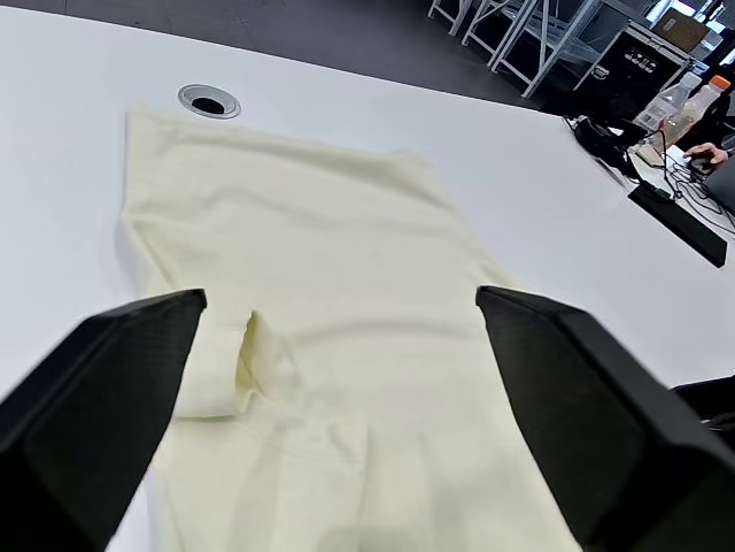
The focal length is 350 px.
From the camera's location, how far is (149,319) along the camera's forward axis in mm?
75

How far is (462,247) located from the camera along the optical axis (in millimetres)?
396

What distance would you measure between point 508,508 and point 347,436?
0.371ft

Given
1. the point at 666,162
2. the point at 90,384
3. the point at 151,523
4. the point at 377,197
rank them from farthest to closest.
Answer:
1. the point at 666,162
2. the point at 377,197
3. the point at 151,523
4. the point at 90,384

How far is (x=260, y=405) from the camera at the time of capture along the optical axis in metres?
0.209

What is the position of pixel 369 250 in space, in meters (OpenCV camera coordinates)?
(0.001, -0.041, 0.334)

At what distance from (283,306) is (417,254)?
0.161 m

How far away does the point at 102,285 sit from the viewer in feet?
0.716

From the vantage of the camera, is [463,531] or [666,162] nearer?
[463,531]

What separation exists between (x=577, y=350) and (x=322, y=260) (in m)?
0.254

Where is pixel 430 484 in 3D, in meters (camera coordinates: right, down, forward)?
(0.038, 0.119, 0.215)

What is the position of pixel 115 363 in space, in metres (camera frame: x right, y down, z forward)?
(-0.046, 0.013, 0.064)

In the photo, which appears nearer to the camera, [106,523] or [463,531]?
[106,523]

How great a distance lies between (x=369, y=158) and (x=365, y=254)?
0.539 feet

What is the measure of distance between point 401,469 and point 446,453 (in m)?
0.036

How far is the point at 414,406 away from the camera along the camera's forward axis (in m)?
0.245

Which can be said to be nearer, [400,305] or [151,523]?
[151,523]

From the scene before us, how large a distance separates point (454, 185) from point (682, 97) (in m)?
0.759

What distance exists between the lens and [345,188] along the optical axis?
38.4 cm

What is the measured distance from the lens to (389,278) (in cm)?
32.1

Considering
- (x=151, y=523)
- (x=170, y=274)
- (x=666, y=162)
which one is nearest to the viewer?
(x=151, y=523)

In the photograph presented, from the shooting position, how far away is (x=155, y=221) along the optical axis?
26.1cm

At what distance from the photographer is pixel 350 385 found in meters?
0.237
